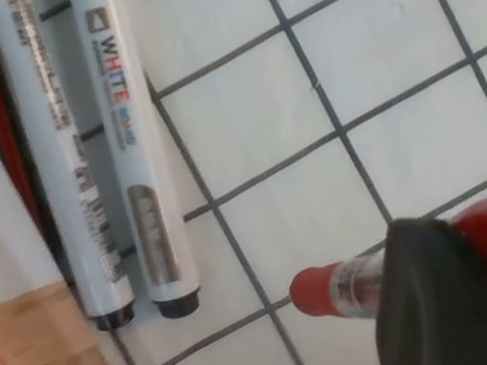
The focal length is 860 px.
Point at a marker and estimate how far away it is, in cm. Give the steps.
Pixel: (108, 50)
Opposite edges: (96, 95), (145, 81)
Apparent size = sqrt((145 - 96)^2 + (95 - 81)^2) = 51 px
Real size: about 1.5 cm
Distance = focal length * real size / apparent size = 860 * 1.5 / 51 = 25.3 cm
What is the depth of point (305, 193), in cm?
27.6
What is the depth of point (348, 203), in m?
0.28
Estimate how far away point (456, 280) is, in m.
0.10
